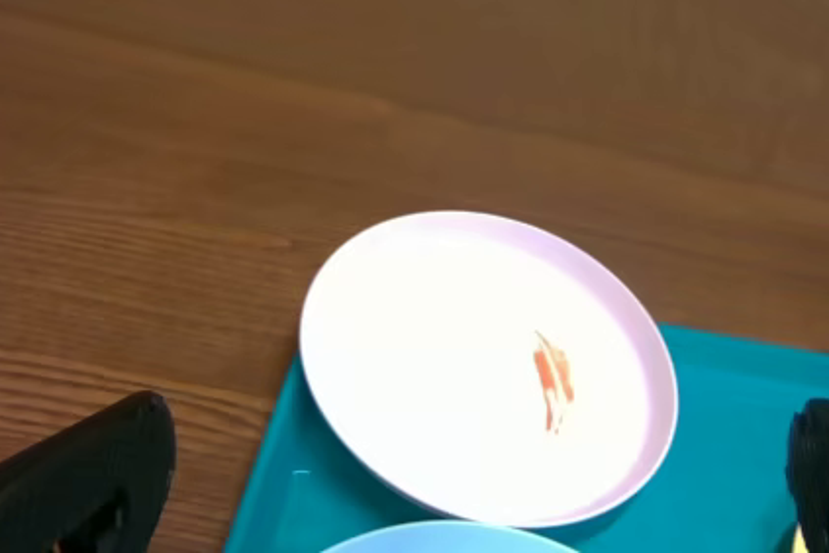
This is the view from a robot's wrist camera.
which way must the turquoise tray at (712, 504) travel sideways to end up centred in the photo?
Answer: Left.
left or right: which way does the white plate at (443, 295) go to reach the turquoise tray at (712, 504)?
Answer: Right.
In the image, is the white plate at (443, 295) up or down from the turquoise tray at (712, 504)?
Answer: Up.
